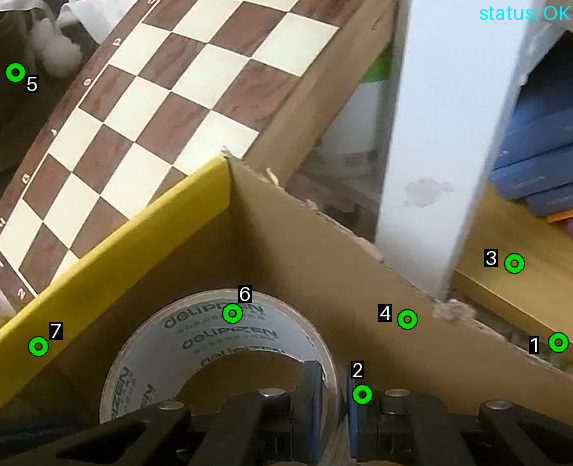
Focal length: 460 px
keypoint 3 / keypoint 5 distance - 12.7 inches
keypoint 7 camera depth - 5.4 inches
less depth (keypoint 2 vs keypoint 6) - Keypoint 2
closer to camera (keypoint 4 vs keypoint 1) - Keypoint 4
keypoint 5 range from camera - 9.8 inches
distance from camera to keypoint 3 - 9.2 inches
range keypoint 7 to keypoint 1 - 9.3 inches
